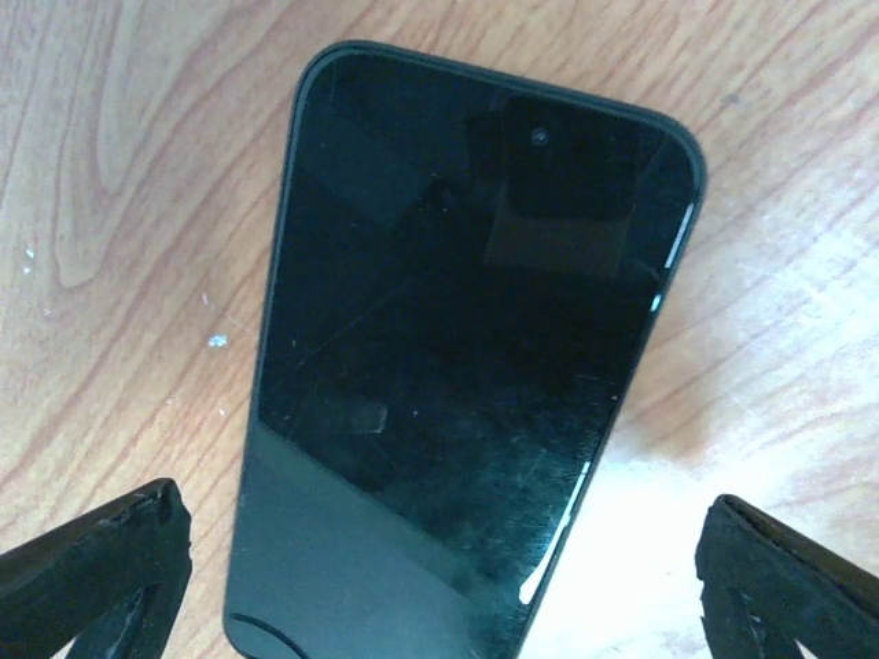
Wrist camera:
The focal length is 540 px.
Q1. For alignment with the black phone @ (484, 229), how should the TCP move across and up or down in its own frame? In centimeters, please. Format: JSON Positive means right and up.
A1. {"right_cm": 0.7, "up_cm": 4.2}

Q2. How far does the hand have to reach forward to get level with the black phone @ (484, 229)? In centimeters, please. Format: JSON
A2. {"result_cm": 3.0}

